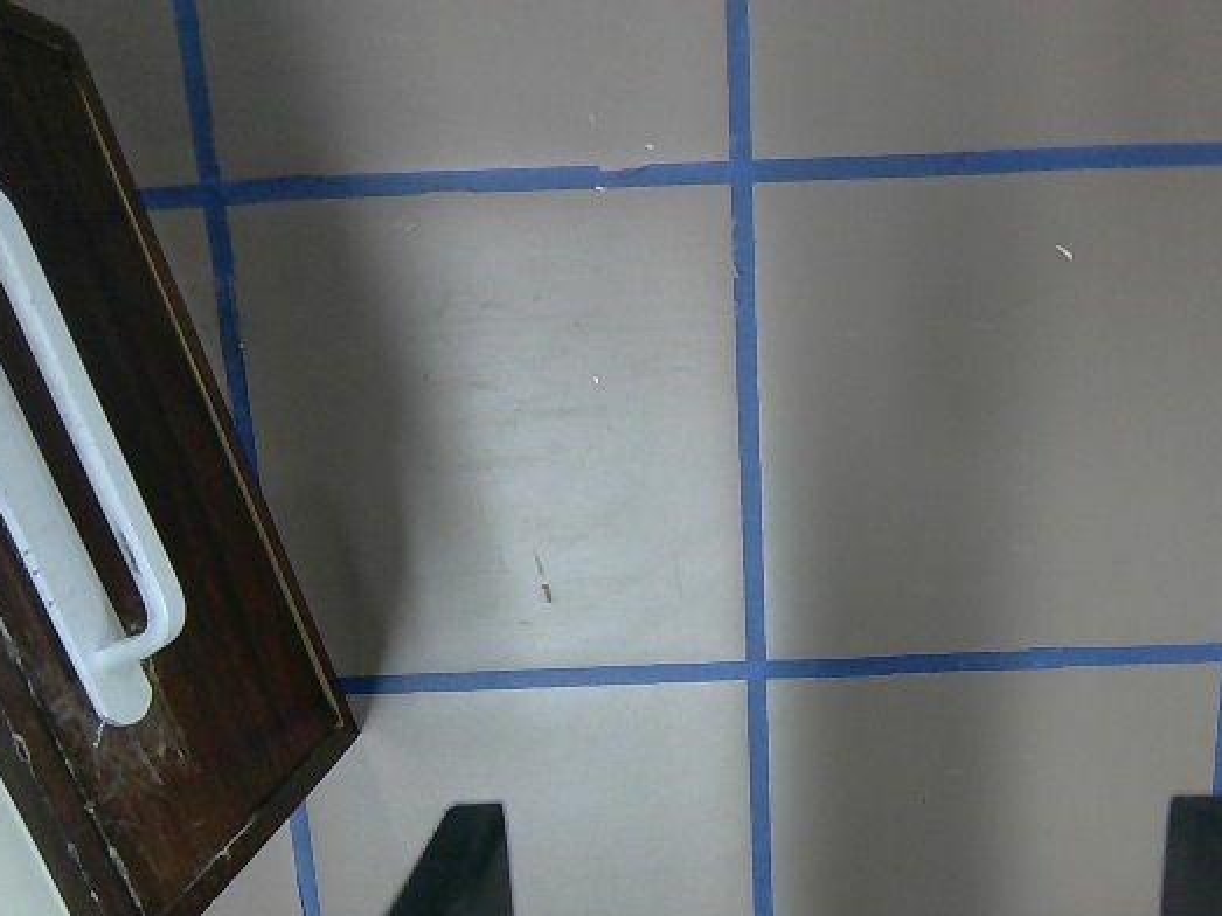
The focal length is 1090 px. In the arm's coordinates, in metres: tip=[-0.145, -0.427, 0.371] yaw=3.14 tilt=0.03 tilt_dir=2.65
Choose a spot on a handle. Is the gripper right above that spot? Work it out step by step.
Handle: at (108, 655)
Spot straight below the gripper: (780, 470)
Error right in the image ≈ -0.225 m
Error up in the image ≈ -0.032 m
Image right, in the arm's axes = (cos(yaw), sin(yaw)) = (cos(3.14), sin(3.14)) = (-1.000, 0.002)
Image up, in the arm's axes = (-sin(yaw), cos(yaw)) = (-0.002, -1.000)
Move = error right × image right + error up × image up = -0.225 × (-1.000, 0.002) + (-0.032) × (-0.002, -1.000) = (0.225, 0.032) m
Target = tip + move = (-0.145, -0.427) + (0.225, 0.032) = (0.080, -0.395) m
Length of the move = √(0.225² + 0.032²) = 0.227 m
Lined up (within 0.02 m)? 0.227 ≥ 0.02, so no
